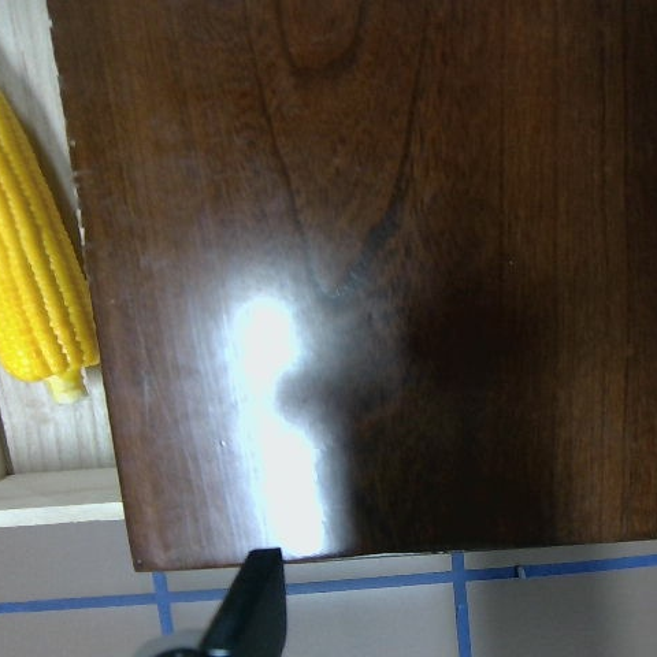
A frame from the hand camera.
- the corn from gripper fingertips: 27.8 cm
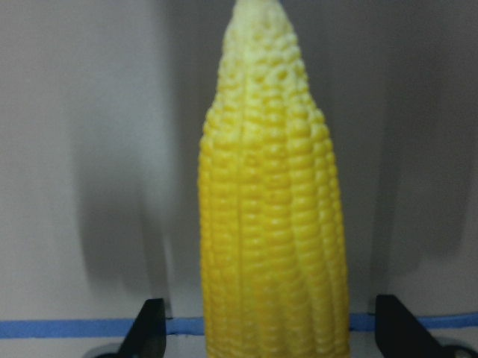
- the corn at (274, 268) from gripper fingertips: 6.9 cm
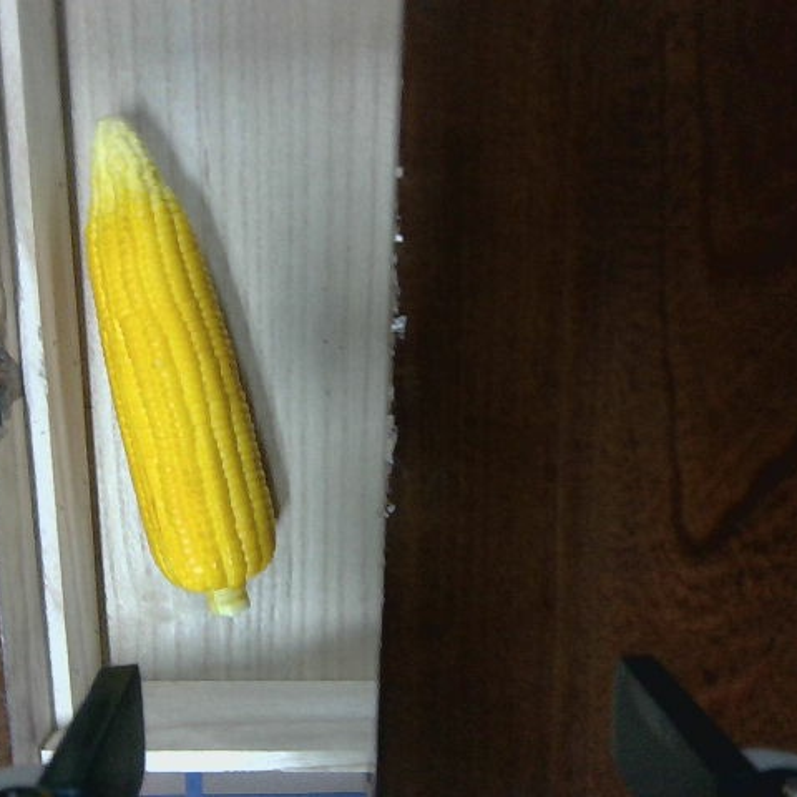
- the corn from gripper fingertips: 14.5 cm
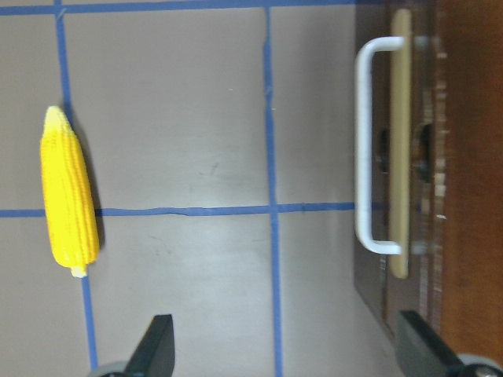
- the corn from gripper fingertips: 33.5 cm
